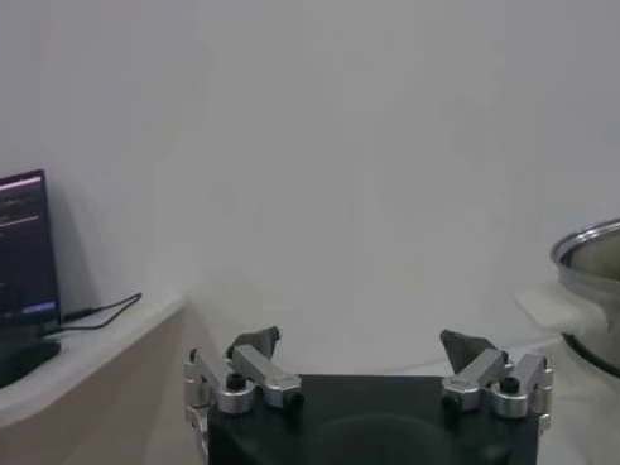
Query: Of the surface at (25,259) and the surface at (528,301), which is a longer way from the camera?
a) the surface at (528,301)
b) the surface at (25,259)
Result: b
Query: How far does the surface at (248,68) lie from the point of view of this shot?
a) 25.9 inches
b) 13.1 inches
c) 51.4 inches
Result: a
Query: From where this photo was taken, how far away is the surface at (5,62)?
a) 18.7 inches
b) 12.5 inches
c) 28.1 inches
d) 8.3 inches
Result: c
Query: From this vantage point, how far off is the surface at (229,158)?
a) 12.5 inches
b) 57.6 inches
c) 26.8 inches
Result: c
